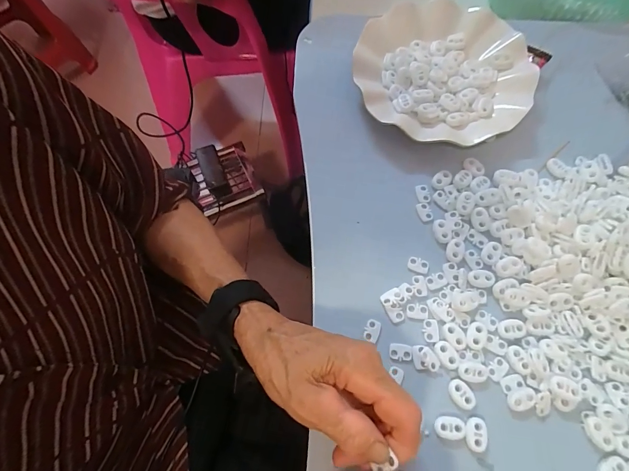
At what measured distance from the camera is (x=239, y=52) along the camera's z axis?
787mm

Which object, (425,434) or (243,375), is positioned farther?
(243,375)

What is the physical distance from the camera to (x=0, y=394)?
19.2 centimetres

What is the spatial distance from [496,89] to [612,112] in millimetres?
120

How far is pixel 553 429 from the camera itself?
0.25 metres

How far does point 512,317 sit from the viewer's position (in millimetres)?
277

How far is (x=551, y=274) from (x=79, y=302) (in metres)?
0.36

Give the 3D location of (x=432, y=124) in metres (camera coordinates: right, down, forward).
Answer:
(0.117, -0.110, 0.334)

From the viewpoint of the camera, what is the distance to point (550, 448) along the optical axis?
0.804ft

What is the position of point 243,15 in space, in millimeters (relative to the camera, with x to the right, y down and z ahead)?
(-147, -455, 696)

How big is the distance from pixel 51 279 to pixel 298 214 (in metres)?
0.88

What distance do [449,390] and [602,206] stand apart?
21.3 cm

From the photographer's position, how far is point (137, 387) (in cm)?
28.9

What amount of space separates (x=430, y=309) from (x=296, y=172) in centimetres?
94.4

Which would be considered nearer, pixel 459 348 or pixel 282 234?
pixel 459 348

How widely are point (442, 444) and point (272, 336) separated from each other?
0.496 feet

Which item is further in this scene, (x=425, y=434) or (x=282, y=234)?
(x=282, y=234)

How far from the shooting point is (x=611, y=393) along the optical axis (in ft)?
0.84

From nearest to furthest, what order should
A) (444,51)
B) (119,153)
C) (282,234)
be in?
(119,153) → (444,51) → (282,234)

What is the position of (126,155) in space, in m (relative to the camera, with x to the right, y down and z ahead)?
(-0.167, -0.071, 0.299)

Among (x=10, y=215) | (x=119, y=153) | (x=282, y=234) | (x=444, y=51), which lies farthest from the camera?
(x=282, y=234)

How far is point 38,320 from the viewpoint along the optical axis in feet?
0.67

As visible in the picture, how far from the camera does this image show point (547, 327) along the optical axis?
0.27 metres
